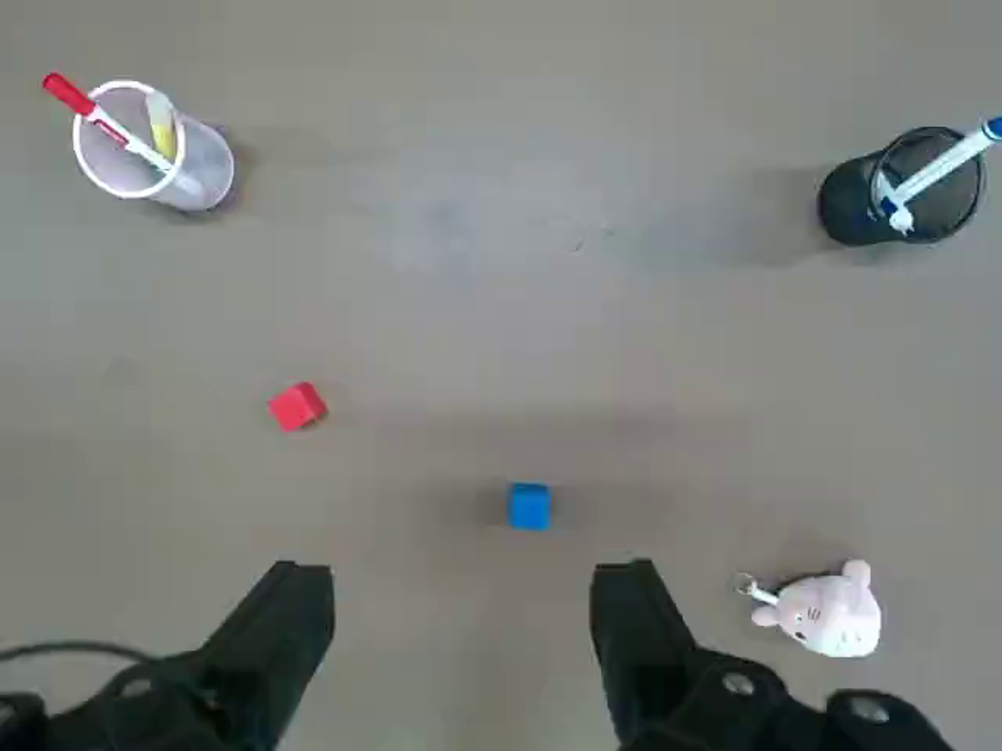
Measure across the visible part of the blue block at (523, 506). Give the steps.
True size ≈ 4.2 cm
Opposite edges: (508, 506), (551, 506)
Size in the image = 551 - 508 = 43 px
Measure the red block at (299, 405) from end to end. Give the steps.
True size ≈ 4.6 cm
Opposite edges: (275, 420), (318, 394)
Size in the image = sqrt((318 - 275)^2 + (420 - 394)^2) = 50 px
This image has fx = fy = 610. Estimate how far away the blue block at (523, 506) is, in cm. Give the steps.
Depth = focal length * true size / size in the image = 610 * 4.2 / 43 = 59.6 cm
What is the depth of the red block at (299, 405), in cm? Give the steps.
Depth = focal length * true size / size in the image = 610 * 4.6 / 50 = 56.1 cm
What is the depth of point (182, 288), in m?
0.59
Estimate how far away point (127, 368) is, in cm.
60.5
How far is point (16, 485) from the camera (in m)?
0.62
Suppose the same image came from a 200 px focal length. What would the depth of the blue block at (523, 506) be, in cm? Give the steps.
Depth = focal length * true size / size in the image = 200 * 4.2 / 43 = 19.5 cm
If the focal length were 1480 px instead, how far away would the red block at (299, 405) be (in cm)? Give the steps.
Depth = focal length * true size / size in the image = 1480 * 4.6 / 50 = 136.2 cm
